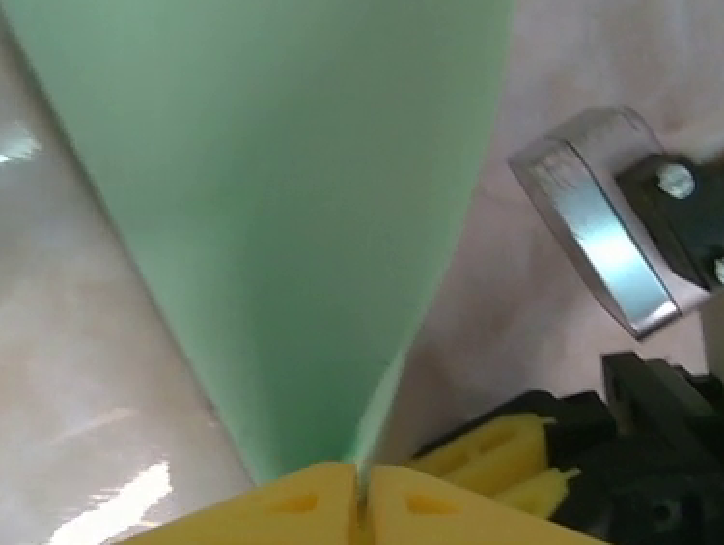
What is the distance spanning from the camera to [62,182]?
0.439 ft

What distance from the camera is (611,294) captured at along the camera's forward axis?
141mm

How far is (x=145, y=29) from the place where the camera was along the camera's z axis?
0.131m

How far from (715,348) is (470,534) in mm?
120

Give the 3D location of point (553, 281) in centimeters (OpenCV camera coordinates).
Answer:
(6.0, 0.3, 24.0)

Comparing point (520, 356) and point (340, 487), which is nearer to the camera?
point (340, 487)

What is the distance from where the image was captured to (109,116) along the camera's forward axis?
134mm

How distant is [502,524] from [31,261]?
0.310ft

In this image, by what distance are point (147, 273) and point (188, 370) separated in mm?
22

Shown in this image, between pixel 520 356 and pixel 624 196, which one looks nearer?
pixel 624 196

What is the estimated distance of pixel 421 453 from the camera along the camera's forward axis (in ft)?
0.645

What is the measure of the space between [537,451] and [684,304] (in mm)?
46

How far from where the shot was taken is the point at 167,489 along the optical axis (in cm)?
15.3

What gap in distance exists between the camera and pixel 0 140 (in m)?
0.126

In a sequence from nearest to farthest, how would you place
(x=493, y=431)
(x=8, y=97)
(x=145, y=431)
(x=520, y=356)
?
(x=8, y=97), (x=145, y=431), (x=493, y=431), (x=520, y=356)

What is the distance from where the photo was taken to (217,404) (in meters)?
0.158

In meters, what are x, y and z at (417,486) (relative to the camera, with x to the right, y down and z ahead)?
(0.006, 0.023, 0.084)

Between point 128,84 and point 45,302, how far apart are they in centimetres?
4.1

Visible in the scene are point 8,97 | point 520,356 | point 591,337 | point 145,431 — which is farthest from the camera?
point 591,337

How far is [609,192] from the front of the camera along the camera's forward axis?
5.40 inches

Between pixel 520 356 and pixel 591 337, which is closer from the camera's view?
pixel 520 356

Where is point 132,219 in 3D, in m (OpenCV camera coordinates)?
(-0.043, -0.010, 0.141)

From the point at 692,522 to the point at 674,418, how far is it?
23 millimetres
